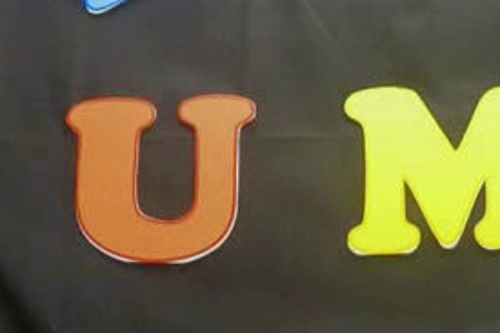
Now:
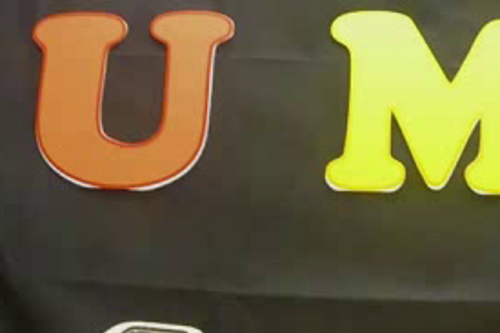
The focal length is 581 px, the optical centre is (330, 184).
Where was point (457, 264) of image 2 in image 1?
[473, 313]
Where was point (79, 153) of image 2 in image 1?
[118, 231]
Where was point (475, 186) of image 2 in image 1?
[484, 242]
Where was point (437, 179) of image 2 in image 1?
[449, 238]
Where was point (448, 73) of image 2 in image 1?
[453, 141]
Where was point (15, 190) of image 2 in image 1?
[58, 265]
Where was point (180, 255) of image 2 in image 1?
[219, 320]
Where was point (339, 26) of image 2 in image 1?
[351, 104]
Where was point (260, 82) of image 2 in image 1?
[283, 159]
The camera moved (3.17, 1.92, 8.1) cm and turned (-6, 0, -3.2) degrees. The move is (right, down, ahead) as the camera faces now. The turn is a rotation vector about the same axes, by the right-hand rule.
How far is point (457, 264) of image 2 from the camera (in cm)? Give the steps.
In image 1: (473, 313)
Lens distortion: too large to triangulate
Estimated depth ~ 77.0 cm
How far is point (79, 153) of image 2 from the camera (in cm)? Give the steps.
In image 1: (118, 231)
Lens distortion: too large to triangulate
Estimated depth ~ 77.1 cm
